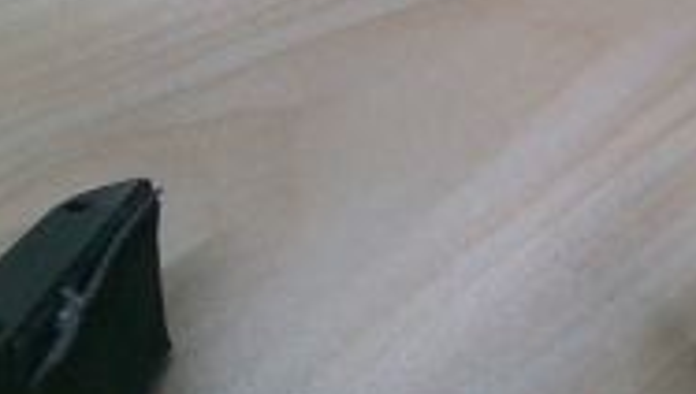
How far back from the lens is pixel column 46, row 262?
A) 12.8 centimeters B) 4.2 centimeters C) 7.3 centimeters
C
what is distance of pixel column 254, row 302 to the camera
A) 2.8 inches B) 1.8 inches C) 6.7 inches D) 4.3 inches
D
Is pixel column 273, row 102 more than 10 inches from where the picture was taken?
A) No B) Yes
A
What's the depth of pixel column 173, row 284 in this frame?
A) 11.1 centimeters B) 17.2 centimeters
A
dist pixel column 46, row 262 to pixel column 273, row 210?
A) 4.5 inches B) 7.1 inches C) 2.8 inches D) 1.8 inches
D
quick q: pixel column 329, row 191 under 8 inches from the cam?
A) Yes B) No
A
